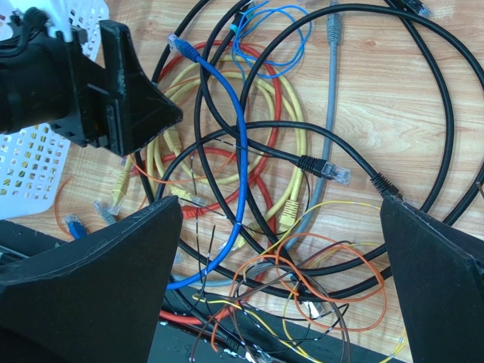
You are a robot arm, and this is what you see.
In the left-right direction, the white basket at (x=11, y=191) is displaced from the claw by 0.273 meters left.
Laterally, the yellow plug at (x=289, y=217) lies away from the gripper tips by 0.007 meters right.
The white basket has a depth from the camera of 0.351 meters.
The gripper's remaining advance to be level with the yellow plug at (x=289, y=217) is 0.080 meters.
